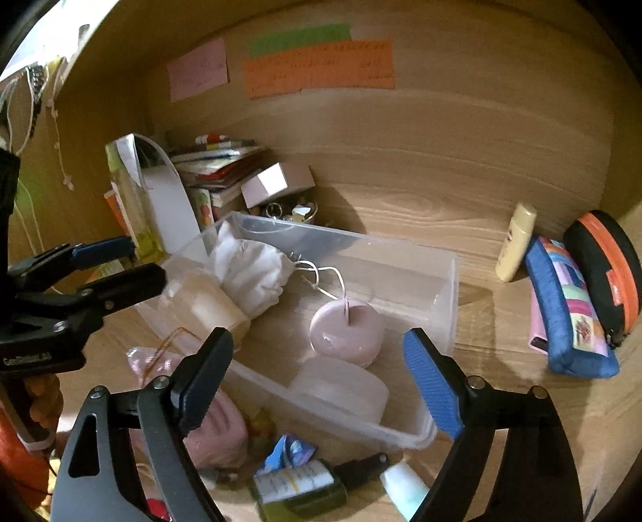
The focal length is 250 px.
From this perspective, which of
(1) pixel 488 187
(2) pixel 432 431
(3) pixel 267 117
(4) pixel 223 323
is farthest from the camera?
(3) pixel 267 117

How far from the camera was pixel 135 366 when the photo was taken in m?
0.15

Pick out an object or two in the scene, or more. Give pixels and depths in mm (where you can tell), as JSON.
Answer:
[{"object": "pink disc", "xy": [345, 333], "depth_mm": 180}, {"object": "clear plastic bin", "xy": [401, 256]}, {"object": "white pouch", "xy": [249, 272], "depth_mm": 240}]

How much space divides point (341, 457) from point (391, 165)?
0.31 metres

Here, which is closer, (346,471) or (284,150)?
(346,471)

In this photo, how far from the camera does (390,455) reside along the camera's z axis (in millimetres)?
136

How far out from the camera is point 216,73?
0.890 feet

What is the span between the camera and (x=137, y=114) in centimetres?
32.4

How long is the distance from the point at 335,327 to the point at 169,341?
12.3cm

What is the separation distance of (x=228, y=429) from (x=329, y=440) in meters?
0.07

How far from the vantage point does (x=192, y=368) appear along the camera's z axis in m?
0.07

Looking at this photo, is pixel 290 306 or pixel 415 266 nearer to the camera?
pixel 415 266

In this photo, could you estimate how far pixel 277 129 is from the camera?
30.8 centimetres

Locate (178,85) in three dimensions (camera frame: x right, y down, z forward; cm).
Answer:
(-24.8, -32.3, 30.0)

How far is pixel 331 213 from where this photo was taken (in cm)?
35.8

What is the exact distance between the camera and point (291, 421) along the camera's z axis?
0.541 ft

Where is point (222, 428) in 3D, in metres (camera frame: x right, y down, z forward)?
(-0.065, 0.112, 0.135)

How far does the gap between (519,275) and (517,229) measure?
0.09 meters
